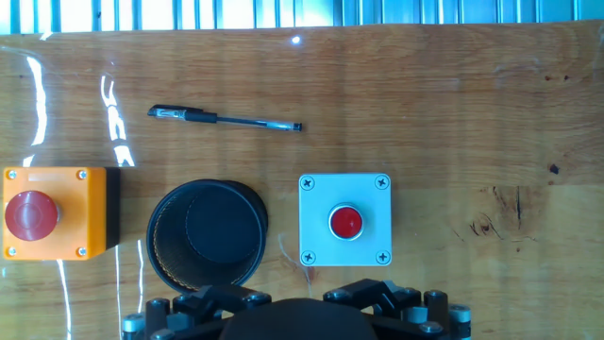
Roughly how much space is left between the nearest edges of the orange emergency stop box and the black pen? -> approximately 58mm
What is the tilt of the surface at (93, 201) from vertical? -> approximately 4°
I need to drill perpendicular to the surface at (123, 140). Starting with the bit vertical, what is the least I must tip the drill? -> approximately 0°
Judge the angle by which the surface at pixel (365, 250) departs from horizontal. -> approximately 2°
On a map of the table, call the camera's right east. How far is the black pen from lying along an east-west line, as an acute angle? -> approximately 6°
